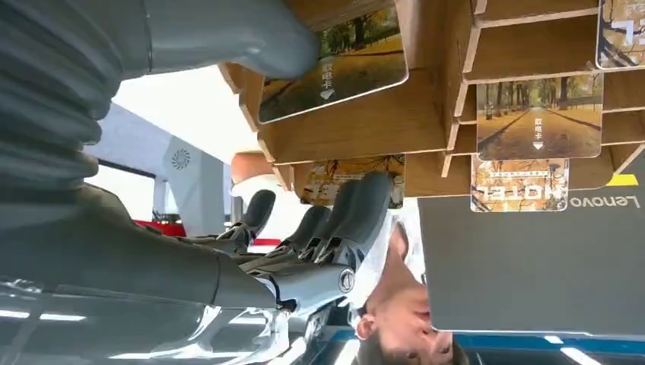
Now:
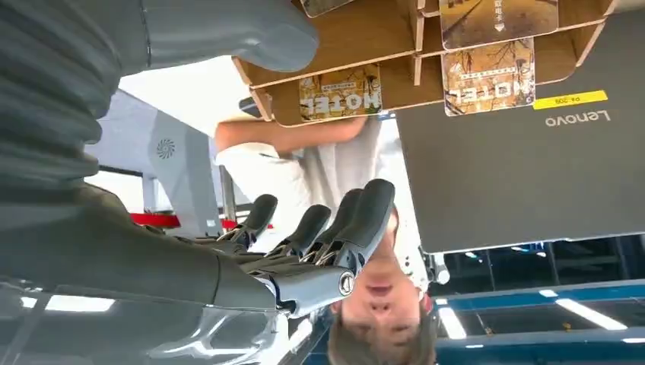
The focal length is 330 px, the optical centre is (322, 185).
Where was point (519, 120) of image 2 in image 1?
hidden
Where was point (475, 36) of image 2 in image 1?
[511, 150]
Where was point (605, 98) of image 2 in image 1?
[636, 183]
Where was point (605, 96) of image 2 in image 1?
[635, 181]
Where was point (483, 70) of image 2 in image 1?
[514, 170]
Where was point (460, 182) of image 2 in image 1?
[476, 256]
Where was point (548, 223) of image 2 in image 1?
[566, 313]
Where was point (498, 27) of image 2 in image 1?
[536, 145]
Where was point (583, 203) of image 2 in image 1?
[606, 295]
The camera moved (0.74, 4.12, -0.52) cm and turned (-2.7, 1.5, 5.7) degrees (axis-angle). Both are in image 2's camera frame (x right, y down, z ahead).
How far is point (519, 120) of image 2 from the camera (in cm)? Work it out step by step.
In image 1: hidden, so can't triangulate
Depth ≈ 33.7 cm
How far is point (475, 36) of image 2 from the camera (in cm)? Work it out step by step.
In image 1: (511, 150)
Lens distortion: small
Without the rotation = (511, 150) rotated by (2.7, -1.5, -5.7) degrees = (496, 117)
Shift in y = 117 − 36 = 81 px
Pixels from centre = 117 − 185 = -68 px
Depth = (focal length × move down − pixels from centre × move ahead) ÷ shift = (330 × 4.12 − (-68) × (-0.52)) ÷ 81 = (1359.6 − 35.36) ÷ 81 = 1324.24 ÷ 81 = 16.3 cm
